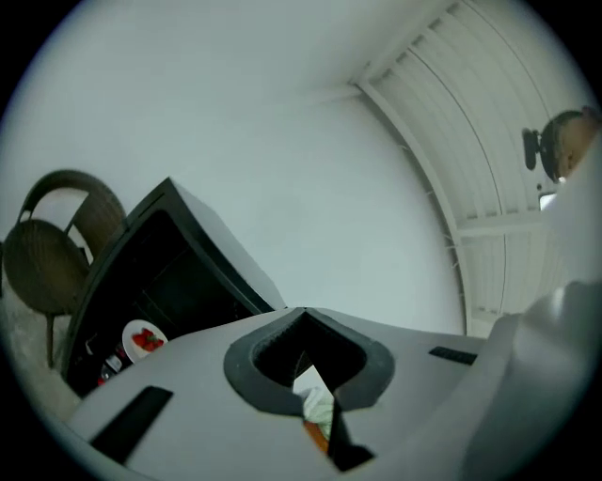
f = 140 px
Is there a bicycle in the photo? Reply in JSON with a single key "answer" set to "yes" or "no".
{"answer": "no"}
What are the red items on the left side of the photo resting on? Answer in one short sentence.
The red items are on a round white dish.
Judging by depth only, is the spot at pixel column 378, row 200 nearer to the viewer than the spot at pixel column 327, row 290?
no
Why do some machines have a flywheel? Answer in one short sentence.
A flywheel stores rotational energy and helps keep the machine's speed steady.
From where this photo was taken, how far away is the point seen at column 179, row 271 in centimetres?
I'd estimate 38.5 cm.
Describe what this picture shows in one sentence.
A fisheye view from a gripper shows a pale room with a dark chair, a large black piece of furniture holding a white dish of red items, and part of a person at the right edge.
